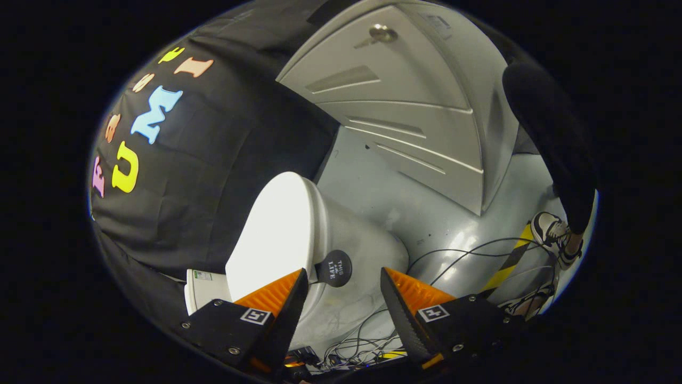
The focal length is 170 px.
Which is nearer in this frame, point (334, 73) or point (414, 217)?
point (334, 73)

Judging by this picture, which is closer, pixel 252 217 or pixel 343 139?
pixel 252 217

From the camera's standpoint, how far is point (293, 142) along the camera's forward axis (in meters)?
0.99

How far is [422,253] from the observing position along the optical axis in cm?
48.6

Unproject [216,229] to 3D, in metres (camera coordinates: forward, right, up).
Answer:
(0.816, -0.771, -0.206)

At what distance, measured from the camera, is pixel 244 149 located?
2.670ft

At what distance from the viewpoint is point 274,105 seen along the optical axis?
83.2cm

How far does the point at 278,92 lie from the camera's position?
81.3cm

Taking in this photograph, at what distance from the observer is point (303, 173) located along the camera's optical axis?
1111 mm

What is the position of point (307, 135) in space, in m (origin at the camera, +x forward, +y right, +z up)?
(1.046, -0.249, 0.469)

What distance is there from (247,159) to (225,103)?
1.379 feet

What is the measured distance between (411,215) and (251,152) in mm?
879

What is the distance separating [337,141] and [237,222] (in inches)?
32.61

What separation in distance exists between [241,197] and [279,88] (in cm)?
79.4

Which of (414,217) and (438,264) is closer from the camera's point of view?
(438,264)

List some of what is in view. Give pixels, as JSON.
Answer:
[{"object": "white plastic toilet lid", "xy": [272, 234]}]

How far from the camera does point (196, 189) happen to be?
68.9cm

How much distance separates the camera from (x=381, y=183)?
686 mm
